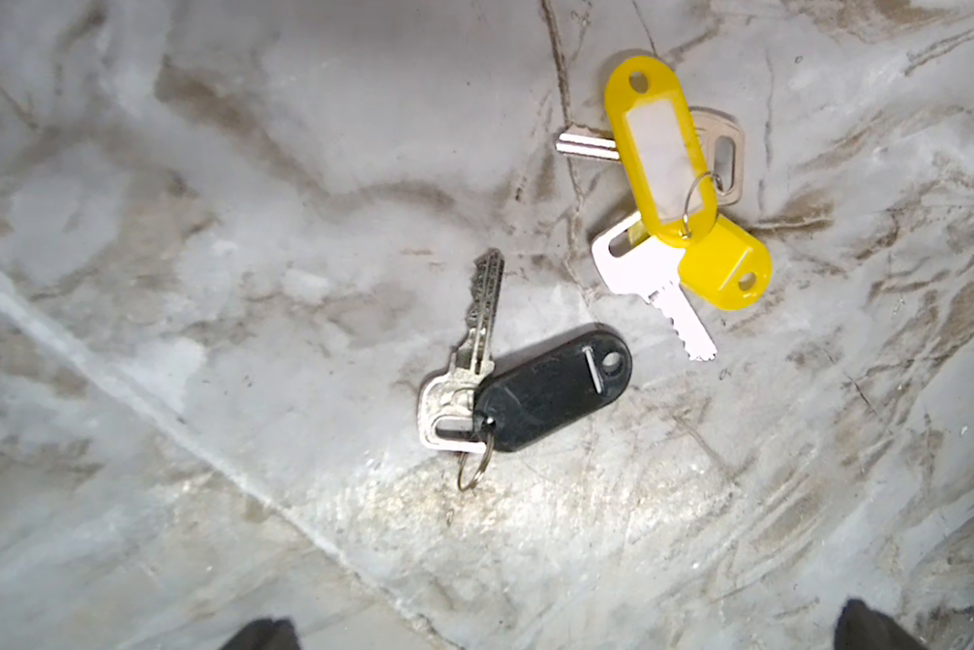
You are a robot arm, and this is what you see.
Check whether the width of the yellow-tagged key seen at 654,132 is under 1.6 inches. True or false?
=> true
